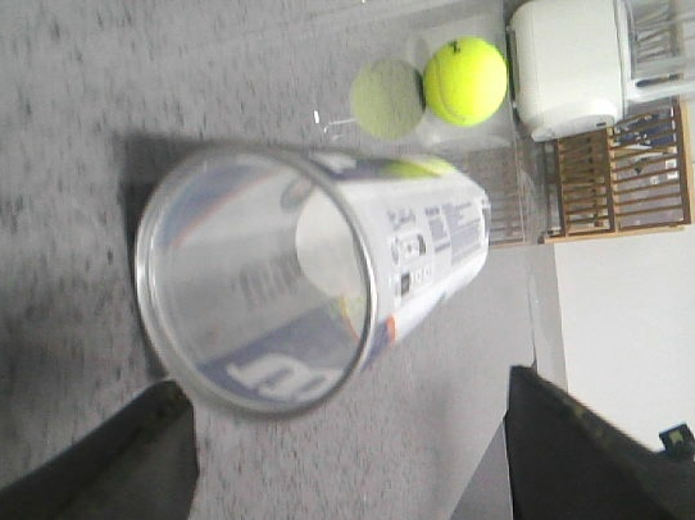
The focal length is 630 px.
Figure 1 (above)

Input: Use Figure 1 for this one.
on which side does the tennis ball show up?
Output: Right
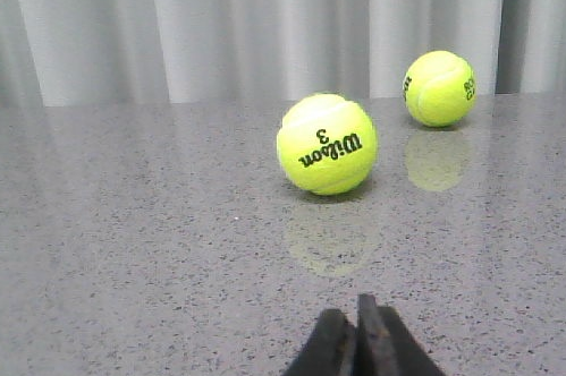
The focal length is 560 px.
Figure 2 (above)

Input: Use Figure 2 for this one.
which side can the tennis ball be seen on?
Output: Right
